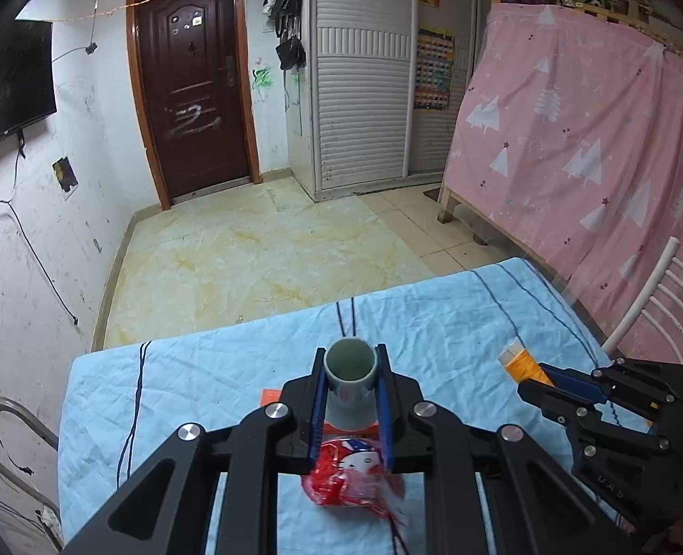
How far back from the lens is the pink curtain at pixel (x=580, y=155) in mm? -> Estimated at 848 mm.
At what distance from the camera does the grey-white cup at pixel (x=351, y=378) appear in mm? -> It's 98 mm away.
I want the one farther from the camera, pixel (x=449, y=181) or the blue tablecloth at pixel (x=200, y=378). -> It's pixel (x=449, y=181).
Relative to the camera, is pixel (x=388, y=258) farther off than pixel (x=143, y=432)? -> yes
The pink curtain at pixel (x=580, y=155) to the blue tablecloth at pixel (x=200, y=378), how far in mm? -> About 1486 mm, straight-line.
